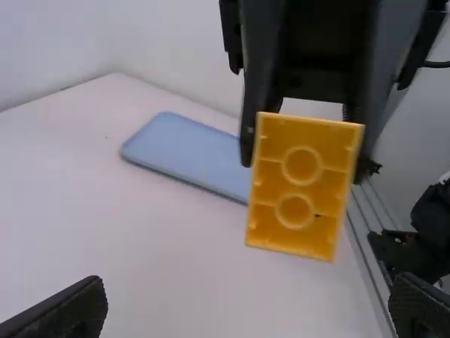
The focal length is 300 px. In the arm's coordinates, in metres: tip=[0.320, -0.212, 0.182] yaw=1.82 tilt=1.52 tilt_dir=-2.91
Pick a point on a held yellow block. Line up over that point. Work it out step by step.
Held yellow block: pixel (303, 185)
Where the gripper would land: below the image
Offset right in the image: about 0.008 m
Offset up in the image: about 0.019 m
Image right, in the arm's axes = (cos(yaw), sin(yaw)) = (cos(1.82), sin(1.82)) = (-0.247, 0.969)
Image up, in the arm's axes = (-sin(yaw), cos(yaw)) = (-0.969, -0.247)
Move = offset right * image right + offset up * image up = 0.008 * (-0.247, 0.969) + 0.019 * (-0.969, -0.247) = (-0.020, 0.003) m
Goal = tip + move = (0.320, -0.212) + (-0.020, 0.003) = (0.300, -0.209) m
Distance to move = sqrt((-0.020)^2 + 0.003^2) = 0.02022 m
Already lined up (within 0.02 m)? 0.02022 >= 0.02, so no
